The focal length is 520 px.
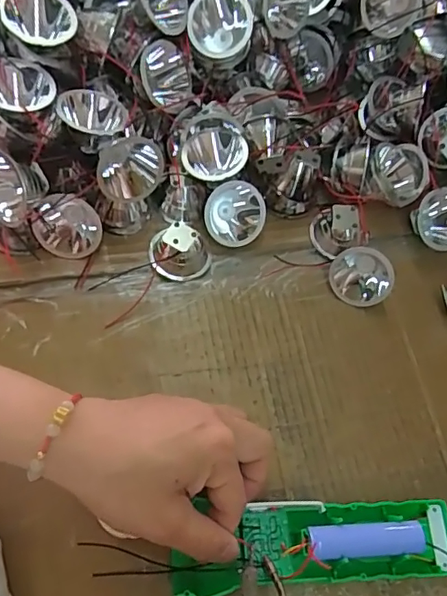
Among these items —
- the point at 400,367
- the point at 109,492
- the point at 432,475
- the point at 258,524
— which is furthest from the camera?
the point at 400,367

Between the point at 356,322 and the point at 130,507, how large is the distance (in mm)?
205

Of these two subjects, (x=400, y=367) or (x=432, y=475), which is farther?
(x=400, y=367)

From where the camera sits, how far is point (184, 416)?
9.91 inches

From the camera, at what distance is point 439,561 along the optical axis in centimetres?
27.4

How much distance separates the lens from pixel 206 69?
378mm

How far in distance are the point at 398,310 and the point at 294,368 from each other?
8.6cm

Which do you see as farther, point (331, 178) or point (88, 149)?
point (331, 178)

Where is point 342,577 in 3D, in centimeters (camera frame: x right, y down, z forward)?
(6.5, 15.1, 26.5)

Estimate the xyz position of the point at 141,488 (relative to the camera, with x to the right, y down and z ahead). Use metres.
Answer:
(-0.037, 0.085, 0.224)

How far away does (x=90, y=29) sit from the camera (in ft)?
1.122

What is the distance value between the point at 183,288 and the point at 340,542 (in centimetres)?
19.2

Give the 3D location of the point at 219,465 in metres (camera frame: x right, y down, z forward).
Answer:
(-0.002, 0.080, 0.243)

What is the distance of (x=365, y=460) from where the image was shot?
31.5cm

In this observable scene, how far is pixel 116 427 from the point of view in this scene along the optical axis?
23.8 cm

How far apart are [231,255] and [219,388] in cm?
9.8

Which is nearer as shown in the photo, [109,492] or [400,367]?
[109,492]

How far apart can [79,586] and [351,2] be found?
0.455 m

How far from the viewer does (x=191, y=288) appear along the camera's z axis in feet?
1.200

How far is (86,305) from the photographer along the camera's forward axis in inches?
14.07

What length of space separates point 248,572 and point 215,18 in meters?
0.346

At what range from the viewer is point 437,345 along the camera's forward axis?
0.353 metres

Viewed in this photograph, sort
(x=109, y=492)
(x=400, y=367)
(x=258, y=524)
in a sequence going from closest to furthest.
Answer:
(x=109, y=492) < (x=258, y=524) < (x=400, y=367)
